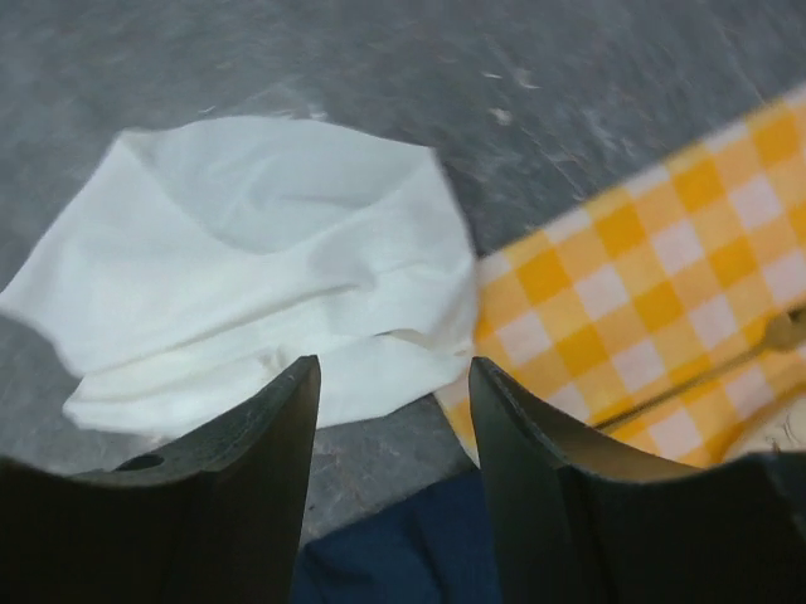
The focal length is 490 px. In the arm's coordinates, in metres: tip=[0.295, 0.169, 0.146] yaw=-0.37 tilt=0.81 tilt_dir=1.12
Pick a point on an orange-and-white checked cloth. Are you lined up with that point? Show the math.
Orange-and-white checked cloth: at (659, 279)
Going straight down, the gripper lands at: (377, 327)
Gap right in the picture ≈ 0.163 m
Gap up in the picture ≈ 0.025 m
Picture right, in the arm's axes = (cos(yaw), sin(yaw)) = (cos(-0.37), sin(-0.37)) = (0.932, -0.362)
Picture up, in the arm's axes = (-sin(yaw), cos(yaw)) = (0.362, 0.932)
Move = gap right × picture right + gap up × picture up = 0.163 × (0.932, -0.362) + 0.025 × (0.362, 0.932) = (0.161, -0.036) m
Target = tip + move = (0.295, 0.169) + (0.161, -0.036) = (0.456, 0.133) m
Length of the move = √(0.161² + (-0.036)²) = 0.165 m
Lined up (within 0.02 m)? 0.165 ≥ 0.02, so no
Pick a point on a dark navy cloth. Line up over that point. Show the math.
Dark navy cloth: at (423, 553)
Going straight down, the gripper lands at: (377, 327)
Gap right in the picture ≈ 0.024 m
Gap up in the picture ≈ -0.129 m
Picture right, in the arm's axes = (cos(yaw), sin(yaw)) = (cos(-0.37), sin(-0.37)) = (0.932, -0.362)
Picture up, in the arm's axes = (-sin(yaw), cos(yaw)) = (0.362, 0.932)
Move = gap right × picture right + gap up × picture up = 0.024 × (0.932, -0.362) + (-0.129) × (0.362, 0.932) = (-0.024, -0.129) m
Target = tip + move = (0.295, 0.169) + (-0.024, -0.129) = (0.271, 0.040) m
Length of the move = √((-0.024)² + (-0.129)²) = 0.131 m
Already lined up (within 0.02 m)? 0.131 ≥ 0.02, so no
